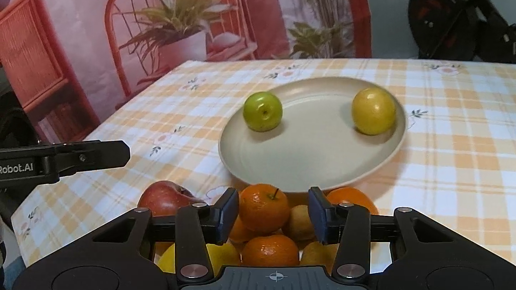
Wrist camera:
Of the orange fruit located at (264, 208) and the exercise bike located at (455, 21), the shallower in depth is the orange fruit.
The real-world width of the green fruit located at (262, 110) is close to 4.4 cm.
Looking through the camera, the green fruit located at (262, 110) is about 29.1 cm away.
